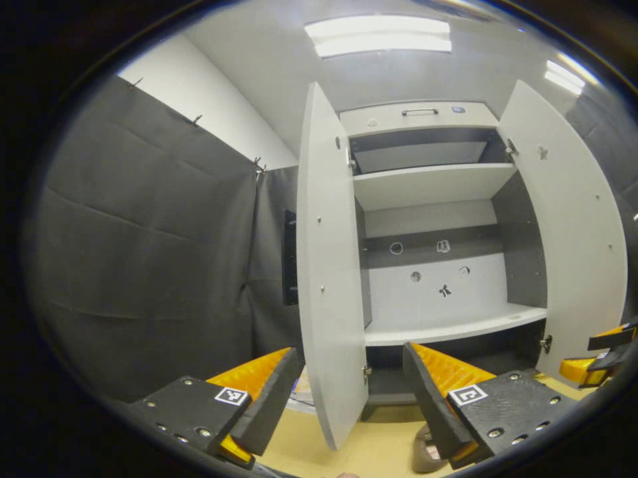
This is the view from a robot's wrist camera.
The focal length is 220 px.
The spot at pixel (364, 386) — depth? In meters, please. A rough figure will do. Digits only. 0.36
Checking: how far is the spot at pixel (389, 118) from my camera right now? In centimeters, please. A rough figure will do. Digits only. 53
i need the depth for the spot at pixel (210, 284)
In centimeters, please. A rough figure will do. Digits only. 93
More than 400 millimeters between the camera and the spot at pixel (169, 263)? Yes.
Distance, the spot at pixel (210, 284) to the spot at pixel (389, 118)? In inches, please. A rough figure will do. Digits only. 43
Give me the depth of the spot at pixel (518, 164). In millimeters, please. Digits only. 348
